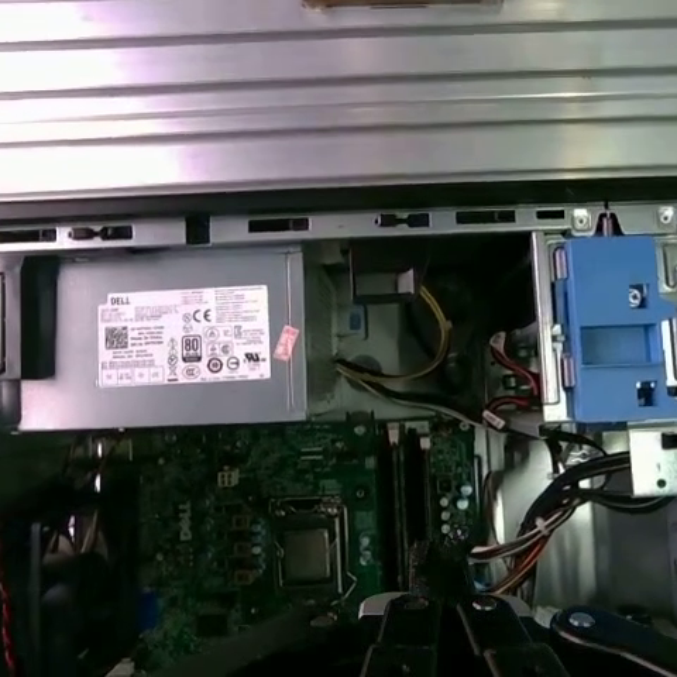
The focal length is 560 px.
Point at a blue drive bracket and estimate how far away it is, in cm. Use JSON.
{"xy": [614, 310], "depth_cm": 24.4}
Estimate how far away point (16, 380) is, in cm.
24.4
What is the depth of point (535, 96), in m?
0.434
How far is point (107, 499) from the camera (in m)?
0.324
